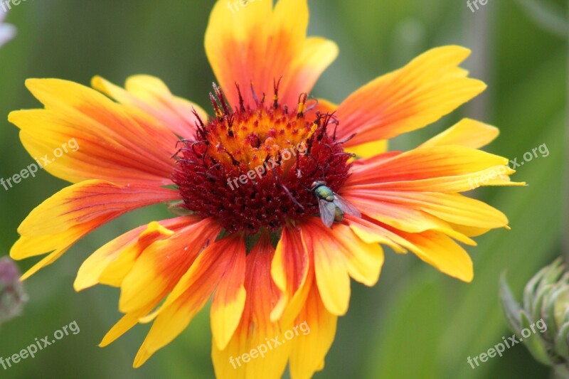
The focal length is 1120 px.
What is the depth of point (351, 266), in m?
0.135
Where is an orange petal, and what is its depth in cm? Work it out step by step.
Pixel: (431, 171)
Edges: (347, 180), (513, 171)
Size in pixels = √((513 - 347)² + (180 - 171)²) = 166 px
Physical size ≈ 2.3 cm
Distance from the camera = focal length · physical size / size in pixels = 1120 · 2.3 / 166 = 15.5 cm
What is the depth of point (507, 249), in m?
0.197
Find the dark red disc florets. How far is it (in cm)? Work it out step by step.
Pixel: (259, 164)
Edges: (174, 181), (342, 148)
Size in pixels = √((342 - 174)² + (181 - 148)²) = 171 px
Physical size ≈ 2.4 cm
Distance from the camera = focal length · physical size / size in pixels = 1120 · 2.4 / 171 = 15.7 cm
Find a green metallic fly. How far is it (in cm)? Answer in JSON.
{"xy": [331, 204], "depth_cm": 14.7}
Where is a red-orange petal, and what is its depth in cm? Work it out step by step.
Pixel: (408, 97)
Edges: (338, 130), (464, 70)
Size in pixels = √((464 - 338)² + (130 - 70)²) = 140 px
Physical size ≈ 2.0 cm
Distance from the camera = focal length · physical size / size in pixels = 1120 · 2.0 / 140 = 16.0 cm
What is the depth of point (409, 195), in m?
0.149
